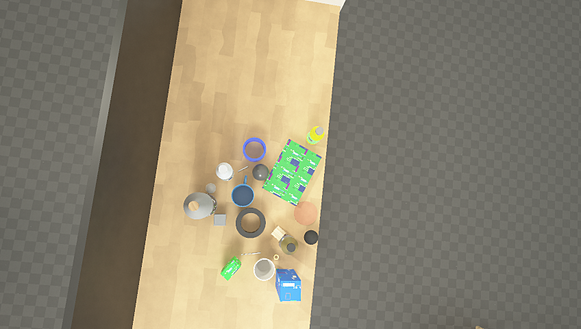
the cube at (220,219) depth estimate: 4.3 ft
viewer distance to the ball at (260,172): 4.3 ft
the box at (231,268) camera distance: 4.1 ft
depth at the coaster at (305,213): 4.5 ft
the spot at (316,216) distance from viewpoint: 4.5 ft
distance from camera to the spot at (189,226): 4.4 ft
